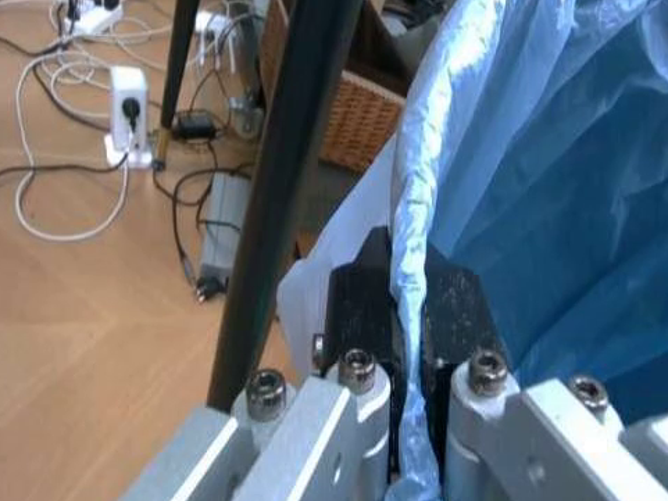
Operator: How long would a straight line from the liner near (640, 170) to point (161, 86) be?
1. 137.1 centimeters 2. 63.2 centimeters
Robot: 1
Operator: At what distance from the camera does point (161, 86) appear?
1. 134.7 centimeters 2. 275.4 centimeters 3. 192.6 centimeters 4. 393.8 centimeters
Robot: 1
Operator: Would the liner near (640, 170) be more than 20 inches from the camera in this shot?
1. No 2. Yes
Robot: 1
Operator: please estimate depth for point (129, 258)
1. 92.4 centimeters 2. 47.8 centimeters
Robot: 1
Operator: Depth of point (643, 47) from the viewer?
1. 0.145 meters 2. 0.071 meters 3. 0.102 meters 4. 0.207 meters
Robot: 1
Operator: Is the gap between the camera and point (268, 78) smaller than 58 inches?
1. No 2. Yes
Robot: 2
